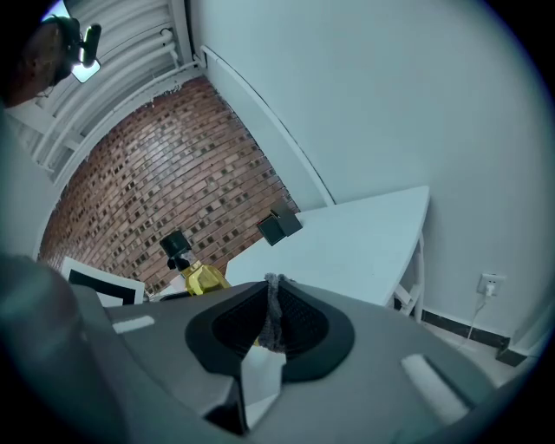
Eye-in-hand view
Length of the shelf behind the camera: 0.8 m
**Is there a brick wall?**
Yes, there is.

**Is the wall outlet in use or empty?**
In use, with a plug in it

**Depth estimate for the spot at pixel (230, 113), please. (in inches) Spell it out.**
Thirty-four inches.

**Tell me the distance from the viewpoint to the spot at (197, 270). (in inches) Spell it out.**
Six inches.

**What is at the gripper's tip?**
A narrow, fuzzy grey item appears to be at the gripper's tip.

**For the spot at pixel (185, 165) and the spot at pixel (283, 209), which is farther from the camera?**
The spot at pixel (185, 165).

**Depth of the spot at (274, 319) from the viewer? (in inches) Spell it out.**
Four inches.

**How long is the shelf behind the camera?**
0.8 m

